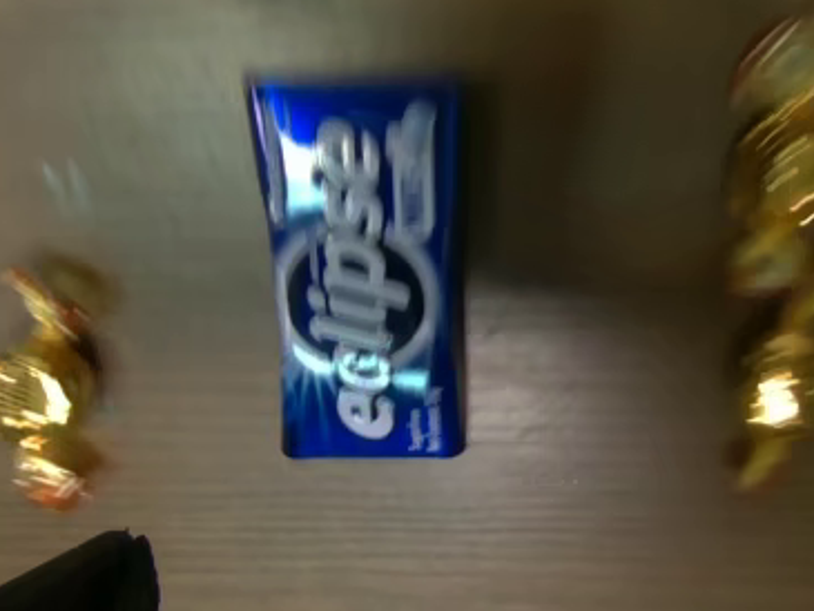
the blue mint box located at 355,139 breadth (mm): 35
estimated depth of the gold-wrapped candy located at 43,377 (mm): 154
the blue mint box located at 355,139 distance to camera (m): 0.13
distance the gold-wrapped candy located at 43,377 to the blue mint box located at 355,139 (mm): 87
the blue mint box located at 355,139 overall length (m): 0.07
